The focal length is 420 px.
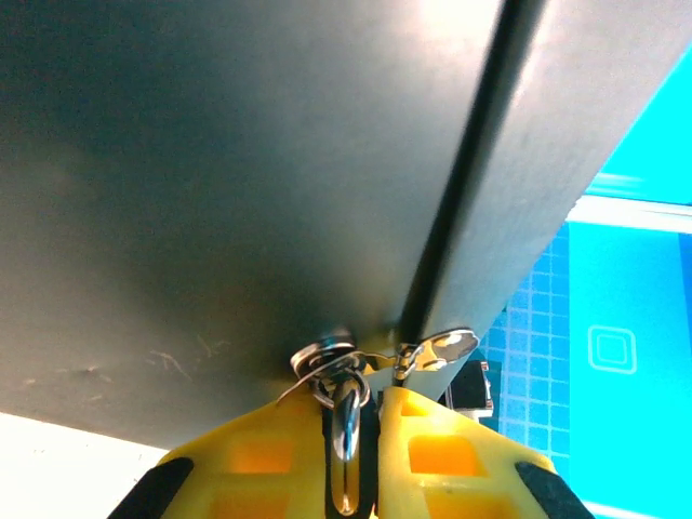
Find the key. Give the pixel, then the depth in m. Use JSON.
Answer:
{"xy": [345, 433], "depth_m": 0.065}

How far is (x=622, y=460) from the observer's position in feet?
2.083

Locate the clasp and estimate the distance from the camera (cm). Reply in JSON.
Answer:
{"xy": [433, 348], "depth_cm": 8.4}

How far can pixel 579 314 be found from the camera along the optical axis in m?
0.728

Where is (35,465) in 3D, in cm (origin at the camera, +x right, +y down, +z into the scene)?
(-9.7, 6.5, 13.1)

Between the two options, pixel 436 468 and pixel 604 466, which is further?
pixel 604 466

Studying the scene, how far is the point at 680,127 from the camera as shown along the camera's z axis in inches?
23.46

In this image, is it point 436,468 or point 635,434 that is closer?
point 436,468

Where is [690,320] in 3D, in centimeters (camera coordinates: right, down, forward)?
(58.2, 10.4, 70.3)

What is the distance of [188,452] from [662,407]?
0.814m

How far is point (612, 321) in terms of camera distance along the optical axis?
2.353 ft

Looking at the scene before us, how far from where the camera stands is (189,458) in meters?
0.063

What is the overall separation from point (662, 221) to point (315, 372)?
0.900m

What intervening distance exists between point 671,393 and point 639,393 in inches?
1.86

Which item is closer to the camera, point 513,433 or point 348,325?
point 348,325

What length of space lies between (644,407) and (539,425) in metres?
0.168

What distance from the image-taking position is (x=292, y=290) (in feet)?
0.208

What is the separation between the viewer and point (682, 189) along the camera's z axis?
713mm

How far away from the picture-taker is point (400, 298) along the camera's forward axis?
0.072 meters
